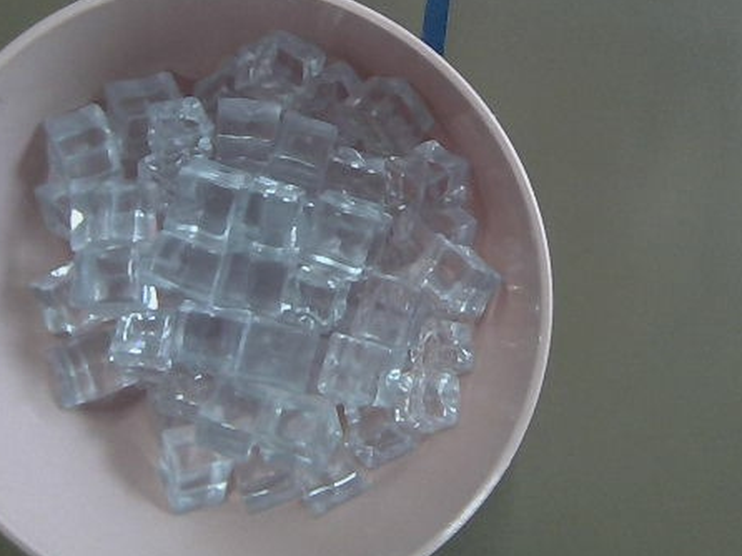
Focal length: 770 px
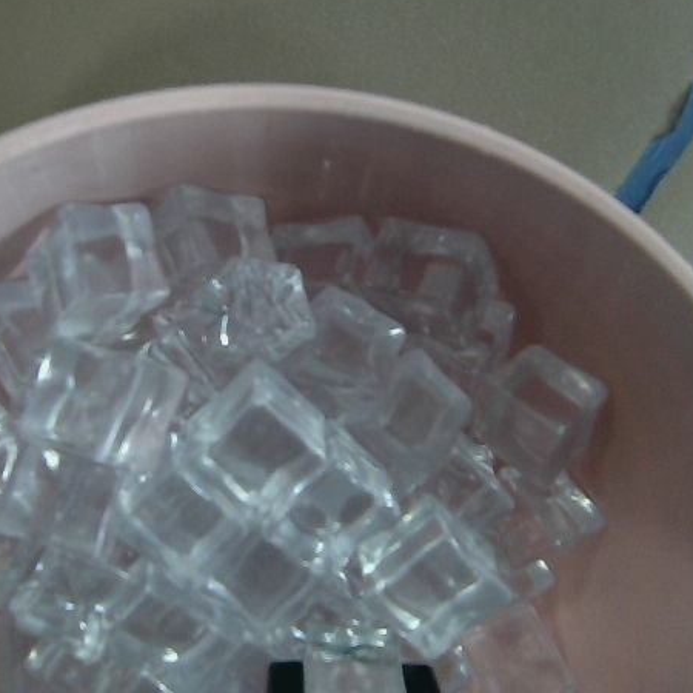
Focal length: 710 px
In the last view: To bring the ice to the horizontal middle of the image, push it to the left.
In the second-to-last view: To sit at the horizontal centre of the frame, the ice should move right.
